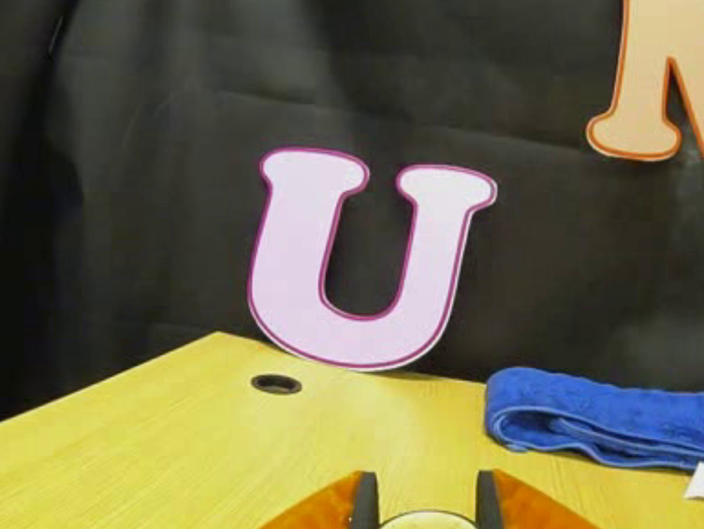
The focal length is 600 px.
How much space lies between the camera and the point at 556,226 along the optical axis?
617 millimetres

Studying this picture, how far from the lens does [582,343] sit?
2.068 feet

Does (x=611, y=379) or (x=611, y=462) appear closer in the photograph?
(x=611, y=462)

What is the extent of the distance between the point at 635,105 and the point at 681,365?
0.344m

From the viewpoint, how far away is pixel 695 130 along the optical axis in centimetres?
54.3

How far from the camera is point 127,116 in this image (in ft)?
2.229

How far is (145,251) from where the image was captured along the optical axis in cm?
70.8

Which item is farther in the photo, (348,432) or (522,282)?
(522,282)

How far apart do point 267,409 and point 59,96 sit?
49.9 cm

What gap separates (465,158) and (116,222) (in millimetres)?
434

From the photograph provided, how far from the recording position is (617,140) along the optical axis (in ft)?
1.885

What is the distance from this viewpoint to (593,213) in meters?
0.602

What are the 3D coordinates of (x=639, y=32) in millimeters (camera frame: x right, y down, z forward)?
(315, -292, 546)

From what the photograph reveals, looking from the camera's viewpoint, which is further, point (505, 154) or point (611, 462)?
point (505, 154)

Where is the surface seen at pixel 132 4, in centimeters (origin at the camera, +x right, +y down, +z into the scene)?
(-30.0, -37.1, 65.7)

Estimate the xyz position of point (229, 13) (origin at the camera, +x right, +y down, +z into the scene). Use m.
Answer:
(-0.165, -0.353, 0.668)

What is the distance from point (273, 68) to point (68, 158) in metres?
0.287

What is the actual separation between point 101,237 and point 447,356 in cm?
45.1

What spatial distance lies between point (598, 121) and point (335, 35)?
329 millimetres

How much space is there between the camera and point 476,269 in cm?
65.3

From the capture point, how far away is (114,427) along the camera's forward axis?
1.379 ft
